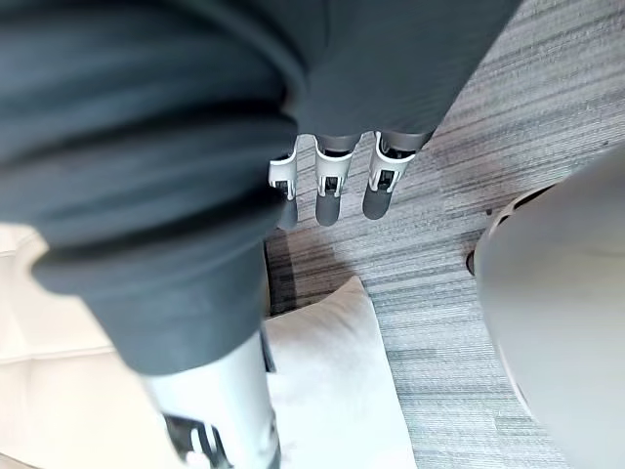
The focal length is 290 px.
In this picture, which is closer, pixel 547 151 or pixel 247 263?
pixel 247 263

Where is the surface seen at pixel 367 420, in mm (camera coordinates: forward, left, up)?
(449, -95, -266)

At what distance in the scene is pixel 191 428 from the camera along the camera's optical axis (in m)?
0.067

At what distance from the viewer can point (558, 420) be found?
0.528ft

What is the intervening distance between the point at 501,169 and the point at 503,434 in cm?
44.6

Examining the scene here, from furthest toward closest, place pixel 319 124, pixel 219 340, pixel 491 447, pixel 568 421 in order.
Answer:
pixel 491 447 → pixel 568 421 → pixel 319 124 → pixel 219 340

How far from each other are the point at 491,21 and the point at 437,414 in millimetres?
631

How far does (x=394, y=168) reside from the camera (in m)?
0.144

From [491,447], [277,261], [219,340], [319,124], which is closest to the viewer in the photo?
[219,340]

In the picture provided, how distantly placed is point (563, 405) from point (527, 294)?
6.0 centimetres

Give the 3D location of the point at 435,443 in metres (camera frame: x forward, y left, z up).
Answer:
(0.543, -0.240, -0.365)

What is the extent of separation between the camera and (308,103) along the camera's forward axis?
0.075 meters

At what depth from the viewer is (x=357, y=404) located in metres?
0.439

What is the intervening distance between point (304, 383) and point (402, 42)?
0.400 metres

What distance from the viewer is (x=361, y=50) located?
6.1cm

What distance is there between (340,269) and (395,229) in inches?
5.47

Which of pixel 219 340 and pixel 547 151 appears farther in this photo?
pixel 547 151

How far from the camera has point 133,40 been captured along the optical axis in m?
0.037

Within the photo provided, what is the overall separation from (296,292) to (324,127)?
0.595 metres

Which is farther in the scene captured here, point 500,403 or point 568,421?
point 500,403

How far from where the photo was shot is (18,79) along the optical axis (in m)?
0.035

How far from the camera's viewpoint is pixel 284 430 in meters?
0.363

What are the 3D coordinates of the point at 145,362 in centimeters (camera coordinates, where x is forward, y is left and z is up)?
(6.1, 3.3, -2.4)
